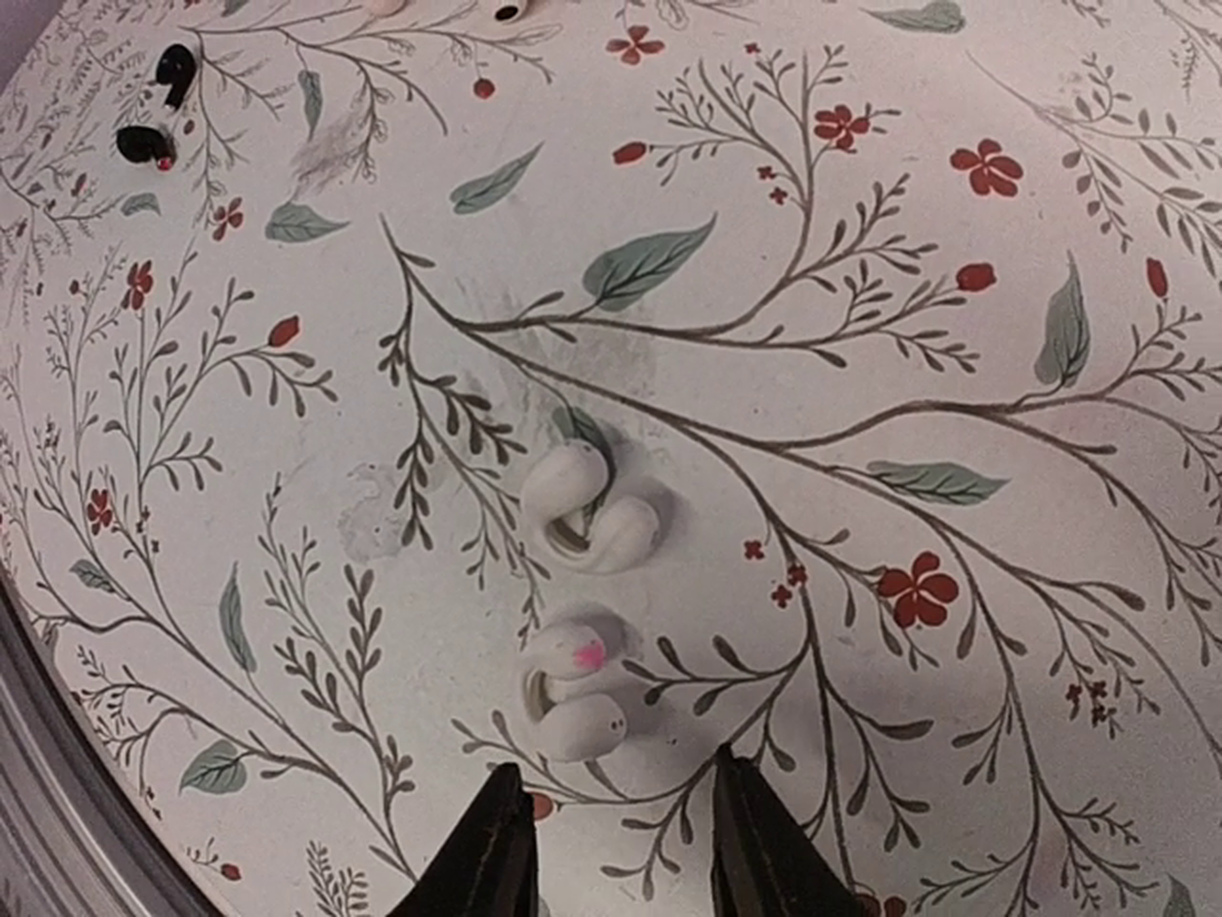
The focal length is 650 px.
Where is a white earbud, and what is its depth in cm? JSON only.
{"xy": [566, 482], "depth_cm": 11.9}
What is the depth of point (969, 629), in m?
0.111
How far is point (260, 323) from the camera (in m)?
0.160
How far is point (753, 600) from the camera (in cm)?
12.2
